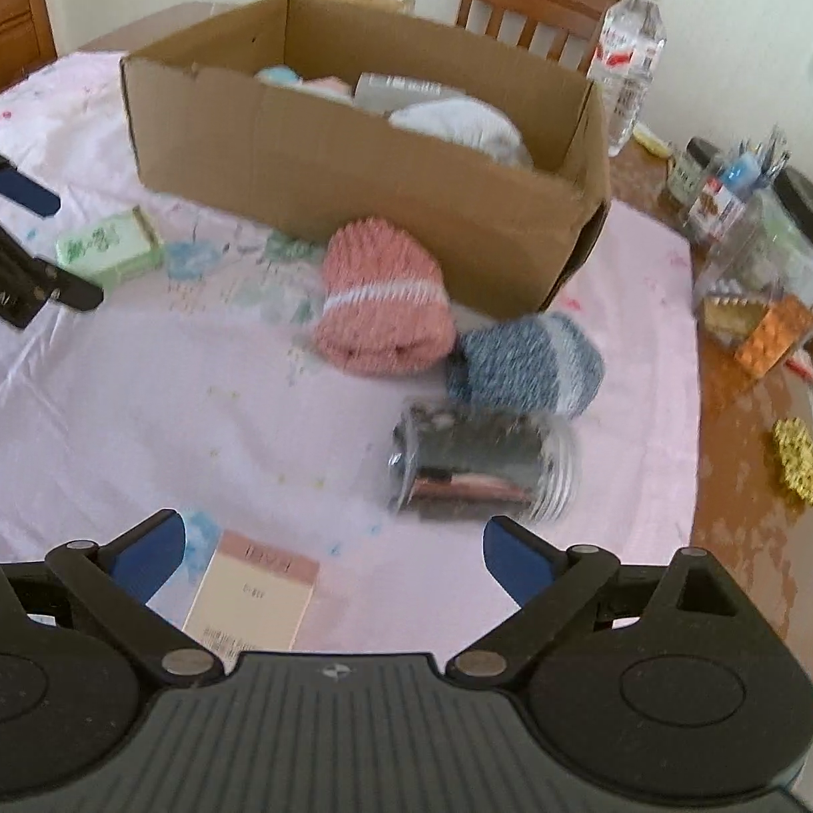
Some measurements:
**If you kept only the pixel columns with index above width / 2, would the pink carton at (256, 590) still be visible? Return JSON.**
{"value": "no"}

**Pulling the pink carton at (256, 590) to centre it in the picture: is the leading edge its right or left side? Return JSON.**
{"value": "right"}

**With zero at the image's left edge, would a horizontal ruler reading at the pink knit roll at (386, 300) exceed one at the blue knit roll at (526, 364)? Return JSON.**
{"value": "no"}

